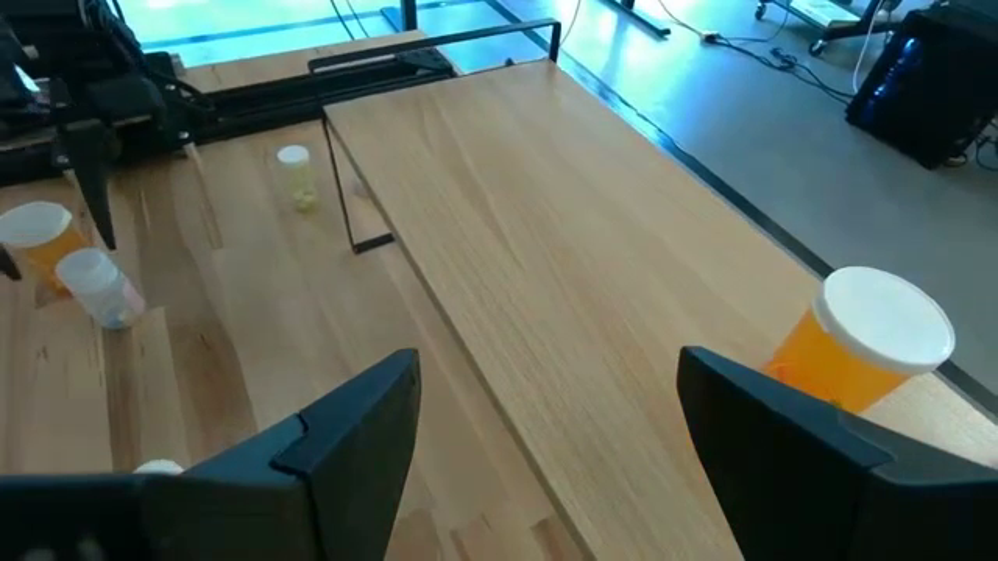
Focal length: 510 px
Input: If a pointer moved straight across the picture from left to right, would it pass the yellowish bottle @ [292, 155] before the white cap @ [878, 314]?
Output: Yes.
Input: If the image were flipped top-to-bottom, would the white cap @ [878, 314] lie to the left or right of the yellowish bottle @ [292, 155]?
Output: Right.
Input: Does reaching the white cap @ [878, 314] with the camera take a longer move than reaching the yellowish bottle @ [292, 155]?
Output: No.
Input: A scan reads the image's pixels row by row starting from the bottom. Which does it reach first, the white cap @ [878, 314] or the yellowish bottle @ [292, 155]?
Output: The white cap.
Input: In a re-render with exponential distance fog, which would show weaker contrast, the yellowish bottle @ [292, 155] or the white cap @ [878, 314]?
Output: The yellowish bottle.
